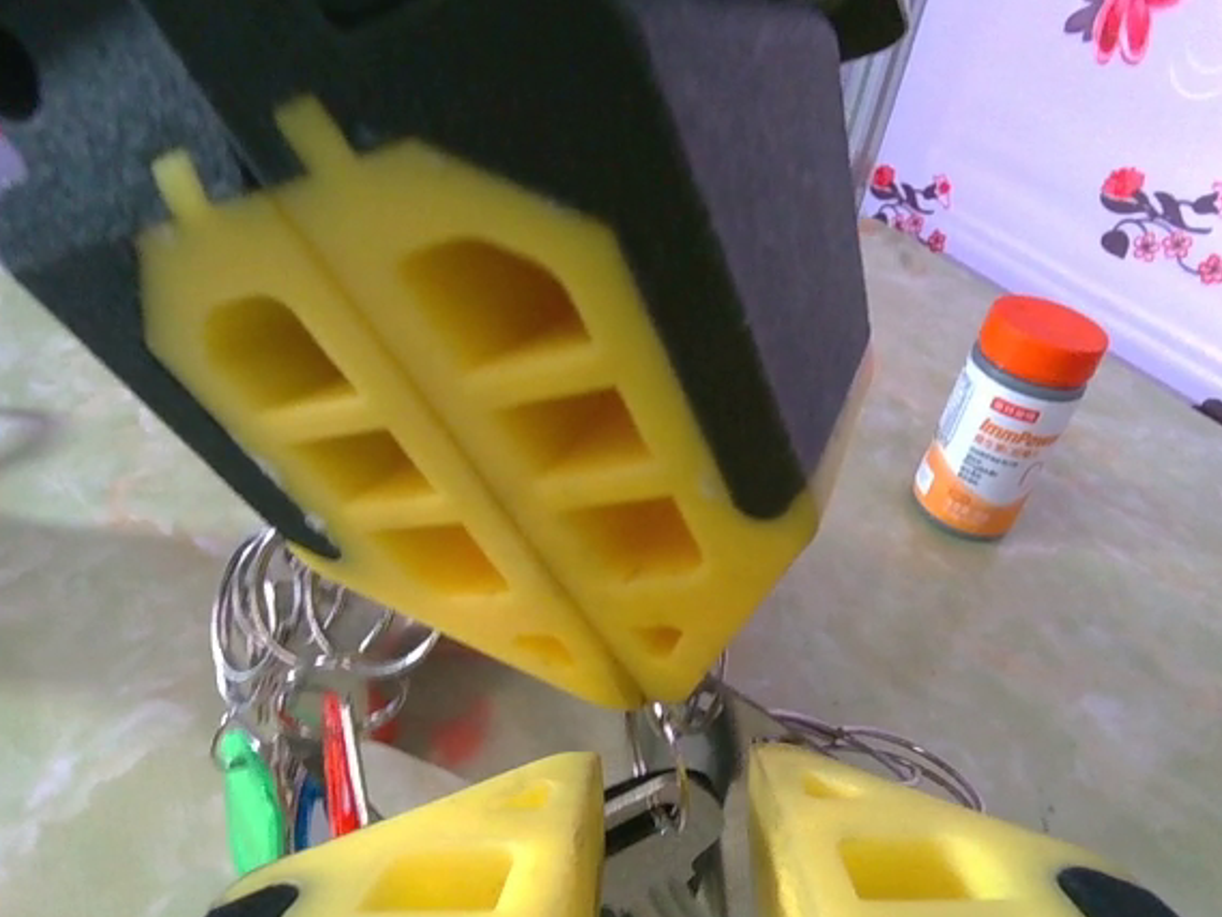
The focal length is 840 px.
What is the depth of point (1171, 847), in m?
0.287
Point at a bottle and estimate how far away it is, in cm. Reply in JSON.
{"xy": [1034, 357], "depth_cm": 35.2}
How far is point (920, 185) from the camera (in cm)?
78.3
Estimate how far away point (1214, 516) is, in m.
0.466
